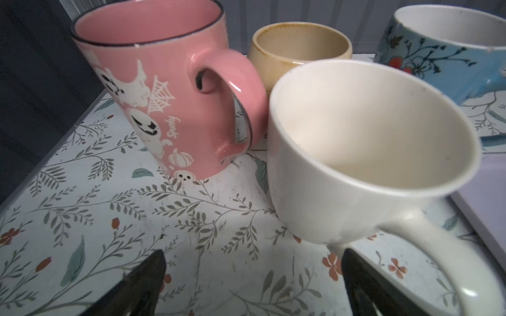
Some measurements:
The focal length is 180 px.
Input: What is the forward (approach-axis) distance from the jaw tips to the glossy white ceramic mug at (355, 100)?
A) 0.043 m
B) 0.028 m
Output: A
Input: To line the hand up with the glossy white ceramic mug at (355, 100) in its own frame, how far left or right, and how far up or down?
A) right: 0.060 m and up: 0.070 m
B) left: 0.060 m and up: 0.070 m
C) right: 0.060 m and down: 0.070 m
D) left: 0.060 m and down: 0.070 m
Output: A
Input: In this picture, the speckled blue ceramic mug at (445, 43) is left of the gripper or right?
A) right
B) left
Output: A
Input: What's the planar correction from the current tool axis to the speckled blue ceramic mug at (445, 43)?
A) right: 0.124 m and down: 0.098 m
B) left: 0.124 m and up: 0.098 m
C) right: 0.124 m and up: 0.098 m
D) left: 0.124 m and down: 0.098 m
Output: C
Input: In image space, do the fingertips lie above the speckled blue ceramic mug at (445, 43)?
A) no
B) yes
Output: A
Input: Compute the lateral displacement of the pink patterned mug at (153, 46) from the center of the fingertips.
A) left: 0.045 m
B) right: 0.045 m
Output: A
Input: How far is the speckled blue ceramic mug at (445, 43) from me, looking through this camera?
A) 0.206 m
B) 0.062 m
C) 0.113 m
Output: C
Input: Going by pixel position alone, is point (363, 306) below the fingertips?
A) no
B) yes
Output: B
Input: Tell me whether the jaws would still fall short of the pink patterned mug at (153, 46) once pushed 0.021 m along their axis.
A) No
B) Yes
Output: B
